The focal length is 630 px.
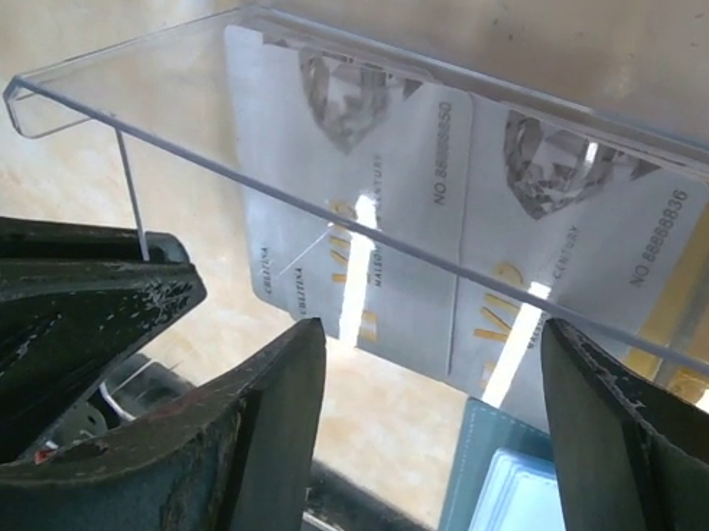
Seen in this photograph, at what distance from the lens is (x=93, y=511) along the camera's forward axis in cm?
5.4

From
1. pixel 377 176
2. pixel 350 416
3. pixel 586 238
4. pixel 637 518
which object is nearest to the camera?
pixel 637 518

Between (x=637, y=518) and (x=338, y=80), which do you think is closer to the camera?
(x=637, y=518)

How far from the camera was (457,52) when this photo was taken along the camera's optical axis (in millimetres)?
133

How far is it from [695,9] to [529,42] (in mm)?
32

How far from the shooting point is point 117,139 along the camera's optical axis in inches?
8.62

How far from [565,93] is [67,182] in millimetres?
197

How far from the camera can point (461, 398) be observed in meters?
0.198

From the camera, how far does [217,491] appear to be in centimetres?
8.2

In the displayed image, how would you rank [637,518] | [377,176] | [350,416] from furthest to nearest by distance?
1. [350,416]
2. [377,176]
3. [637,518]

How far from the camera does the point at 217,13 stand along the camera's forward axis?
165mm

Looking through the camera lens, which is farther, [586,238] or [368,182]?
[368,182]

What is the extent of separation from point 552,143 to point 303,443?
0.079 meters

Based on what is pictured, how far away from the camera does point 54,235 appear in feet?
0.504

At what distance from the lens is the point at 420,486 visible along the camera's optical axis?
239mm

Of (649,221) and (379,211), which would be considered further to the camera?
(379,211)

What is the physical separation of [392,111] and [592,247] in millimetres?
53

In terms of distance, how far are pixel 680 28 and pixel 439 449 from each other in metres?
0.160

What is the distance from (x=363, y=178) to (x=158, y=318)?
65 millimetres

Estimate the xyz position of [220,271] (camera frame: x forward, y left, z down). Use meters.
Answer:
(0.230, 0.046, 0.002)

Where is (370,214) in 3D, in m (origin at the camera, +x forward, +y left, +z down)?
(0.155, -0.004, -0.013)

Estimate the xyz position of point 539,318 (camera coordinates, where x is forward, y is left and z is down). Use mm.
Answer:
(143, -44, 12)

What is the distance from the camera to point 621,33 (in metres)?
0.111
